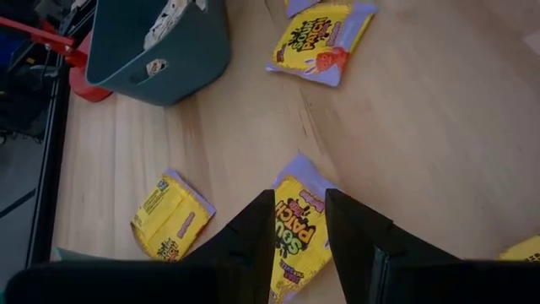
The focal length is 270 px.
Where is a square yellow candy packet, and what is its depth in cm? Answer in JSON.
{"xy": [302, 254], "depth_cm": 18.0}
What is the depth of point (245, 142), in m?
0.25
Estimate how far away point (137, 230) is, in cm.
26.7
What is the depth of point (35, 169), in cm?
240.7
